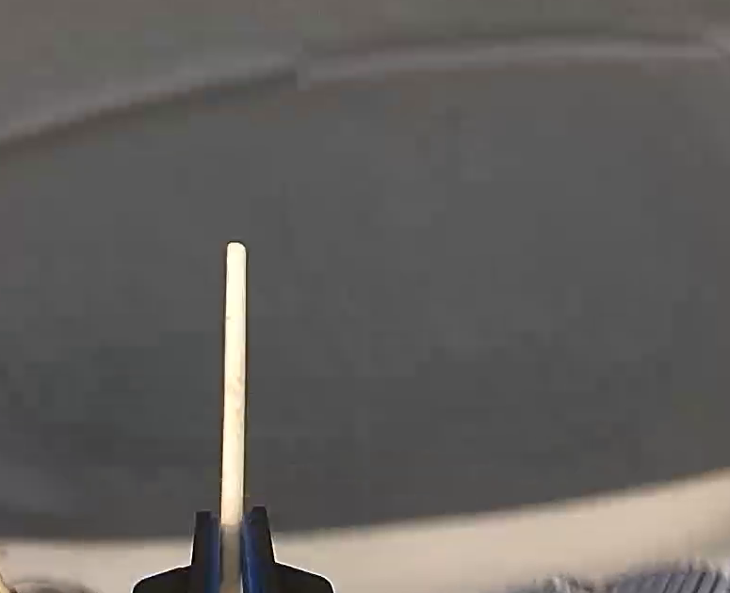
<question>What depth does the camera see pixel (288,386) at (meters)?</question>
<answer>0.312</answer>
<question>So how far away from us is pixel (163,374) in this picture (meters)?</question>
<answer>0.301</answer>
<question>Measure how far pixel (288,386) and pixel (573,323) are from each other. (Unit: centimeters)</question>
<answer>16.1</answer>
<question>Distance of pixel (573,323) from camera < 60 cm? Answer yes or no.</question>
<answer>yes</answer>
